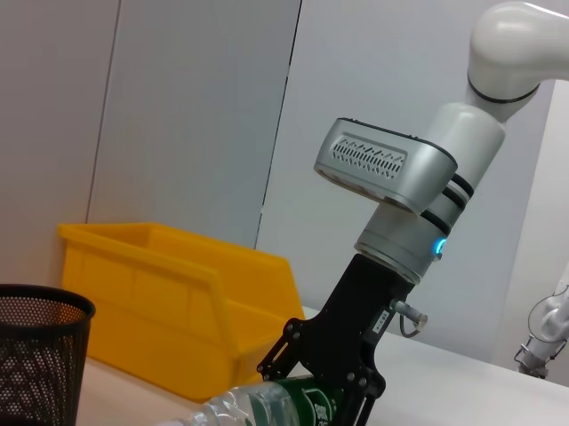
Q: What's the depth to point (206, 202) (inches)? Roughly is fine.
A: 30 inches.
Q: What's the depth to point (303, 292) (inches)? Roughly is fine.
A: 35 inches.
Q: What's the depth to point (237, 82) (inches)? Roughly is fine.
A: 30 inches.
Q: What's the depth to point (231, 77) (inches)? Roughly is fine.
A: 29 inches.
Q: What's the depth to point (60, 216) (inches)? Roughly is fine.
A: 21 inches.
